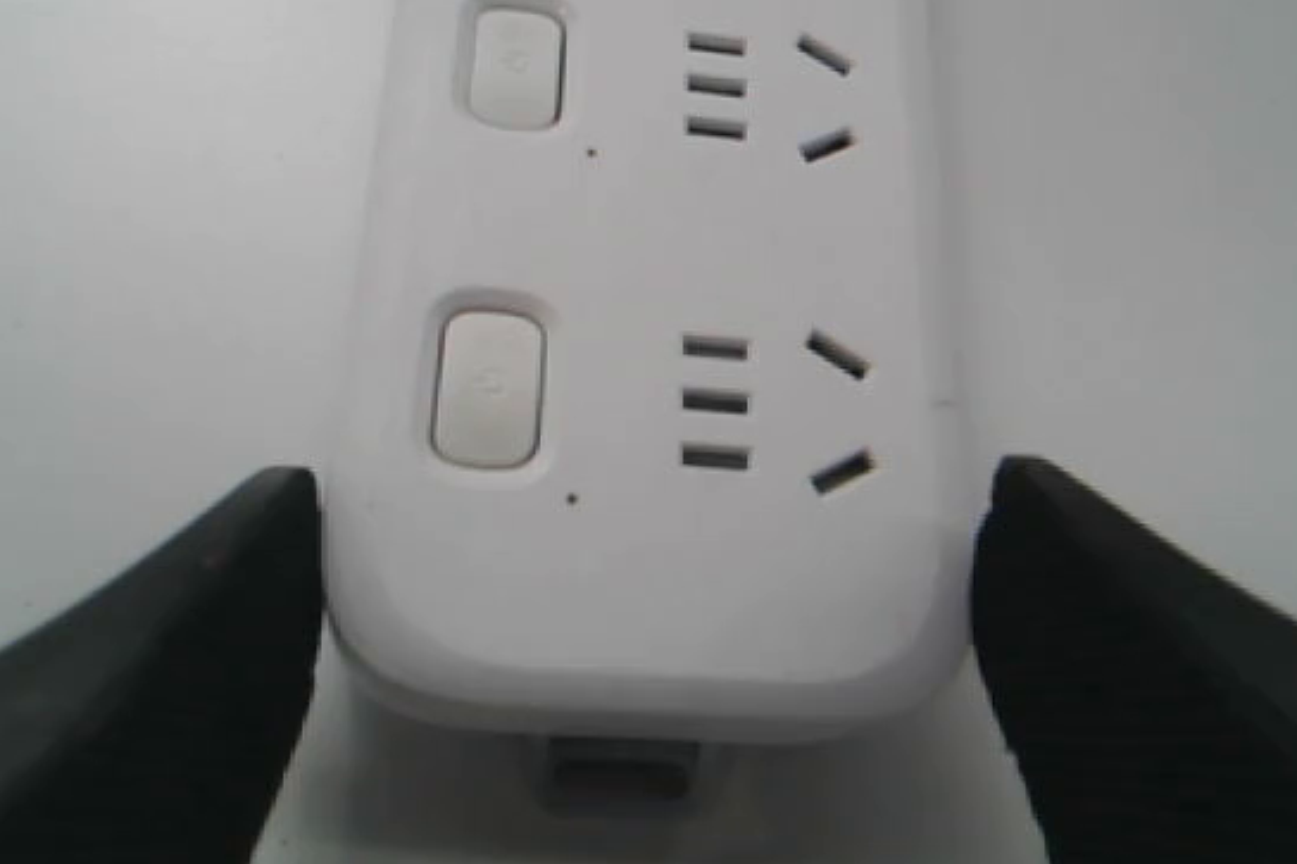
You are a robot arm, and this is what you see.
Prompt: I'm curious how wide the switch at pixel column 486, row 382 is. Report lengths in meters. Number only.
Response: 0.010

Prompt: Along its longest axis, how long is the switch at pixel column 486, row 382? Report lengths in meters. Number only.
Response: 0.016

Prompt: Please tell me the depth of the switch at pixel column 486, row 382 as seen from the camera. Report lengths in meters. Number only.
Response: 0.117

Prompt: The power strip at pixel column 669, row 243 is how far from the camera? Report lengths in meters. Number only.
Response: 0.126

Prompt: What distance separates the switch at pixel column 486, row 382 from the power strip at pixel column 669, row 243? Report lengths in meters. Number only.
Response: 0.025

